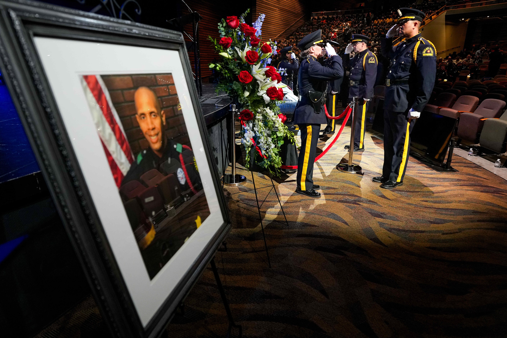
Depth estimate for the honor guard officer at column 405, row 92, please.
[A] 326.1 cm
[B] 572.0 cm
A

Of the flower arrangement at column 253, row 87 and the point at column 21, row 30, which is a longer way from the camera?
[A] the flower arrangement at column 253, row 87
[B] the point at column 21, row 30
A

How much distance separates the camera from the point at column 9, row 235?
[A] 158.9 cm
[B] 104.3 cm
A

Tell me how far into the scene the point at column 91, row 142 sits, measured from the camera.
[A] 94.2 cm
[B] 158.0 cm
A

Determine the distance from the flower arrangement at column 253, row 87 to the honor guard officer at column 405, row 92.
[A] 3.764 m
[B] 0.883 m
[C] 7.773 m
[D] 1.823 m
D

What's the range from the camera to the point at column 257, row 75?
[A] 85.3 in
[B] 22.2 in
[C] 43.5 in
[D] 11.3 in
A

